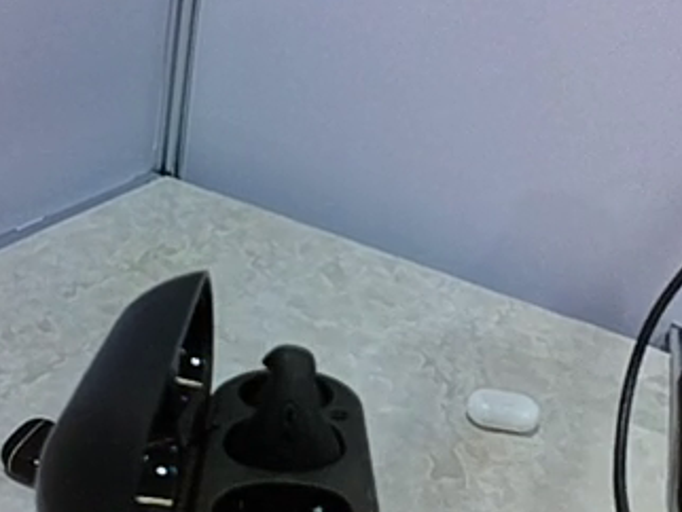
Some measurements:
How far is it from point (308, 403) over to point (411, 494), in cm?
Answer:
46.0 cm
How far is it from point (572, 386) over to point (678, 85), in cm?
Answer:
35.7 cm
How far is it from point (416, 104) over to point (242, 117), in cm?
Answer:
25.4 cm
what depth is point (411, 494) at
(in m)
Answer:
0.523 m
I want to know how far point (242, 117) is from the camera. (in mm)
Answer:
984 mm
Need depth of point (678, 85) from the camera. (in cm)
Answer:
74.4 cm
